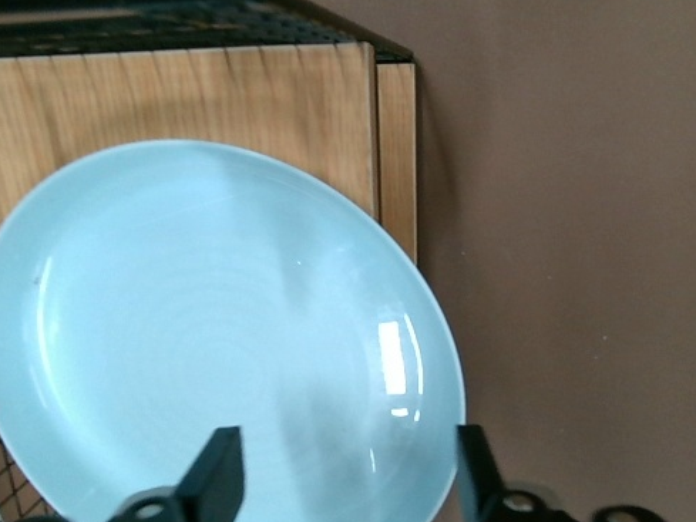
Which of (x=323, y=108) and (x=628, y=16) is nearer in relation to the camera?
(x=323, y=108)

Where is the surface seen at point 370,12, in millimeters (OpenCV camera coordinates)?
(13, -144, 315)

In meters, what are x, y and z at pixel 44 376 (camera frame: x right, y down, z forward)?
(-0.118, 0.045, 0.222)

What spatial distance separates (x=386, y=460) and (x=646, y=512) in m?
0.12

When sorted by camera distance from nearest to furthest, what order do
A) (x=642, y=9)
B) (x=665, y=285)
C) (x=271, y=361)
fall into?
(x=271, y=361)
(x=642, y=9)
(x=665, y=285)

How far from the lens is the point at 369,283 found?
0.19 metres

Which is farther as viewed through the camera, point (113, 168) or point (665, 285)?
point (665, 285)

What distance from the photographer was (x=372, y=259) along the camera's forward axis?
0.19 m

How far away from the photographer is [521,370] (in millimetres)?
365

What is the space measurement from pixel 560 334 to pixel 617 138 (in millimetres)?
129

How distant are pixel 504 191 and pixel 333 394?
183mm

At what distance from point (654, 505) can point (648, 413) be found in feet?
0.25

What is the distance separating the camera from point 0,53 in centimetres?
19.0

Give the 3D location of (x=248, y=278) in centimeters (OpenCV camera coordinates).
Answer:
(-3.5, 0.6, 20.1)

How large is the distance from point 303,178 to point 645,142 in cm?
22.9

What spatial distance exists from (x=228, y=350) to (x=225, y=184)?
6.4 centimetres

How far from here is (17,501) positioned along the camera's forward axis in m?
0.50

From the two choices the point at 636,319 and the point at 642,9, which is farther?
the point at 636,319

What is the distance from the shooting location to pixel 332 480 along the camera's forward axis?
0.22 metres

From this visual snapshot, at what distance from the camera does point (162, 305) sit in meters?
0.21

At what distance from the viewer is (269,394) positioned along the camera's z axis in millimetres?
214

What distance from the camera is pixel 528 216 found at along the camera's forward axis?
332 mm

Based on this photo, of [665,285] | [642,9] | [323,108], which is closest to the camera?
[323,108]
